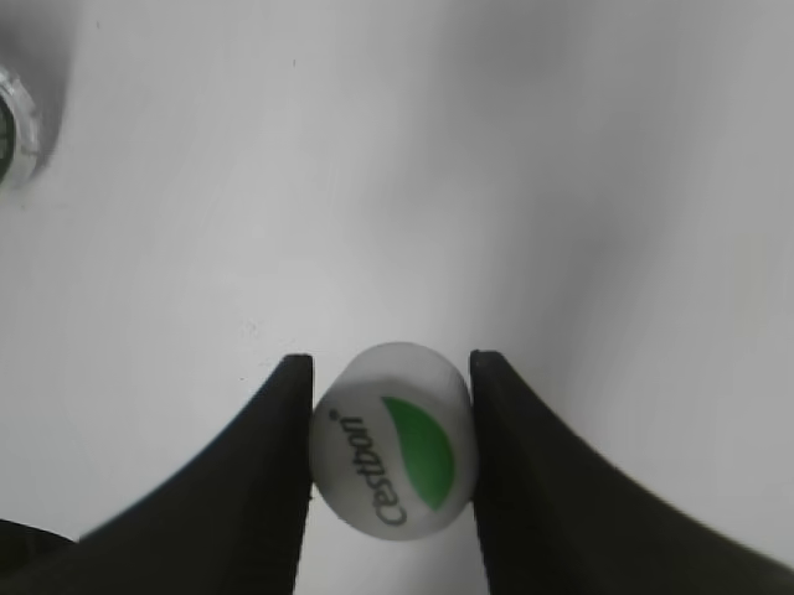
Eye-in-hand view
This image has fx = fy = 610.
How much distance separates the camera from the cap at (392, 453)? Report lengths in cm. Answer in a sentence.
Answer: In this image, the depth of the cap at (392, 453) is roughly 10.3 cm.
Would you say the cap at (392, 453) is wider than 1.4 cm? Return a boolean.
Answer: true
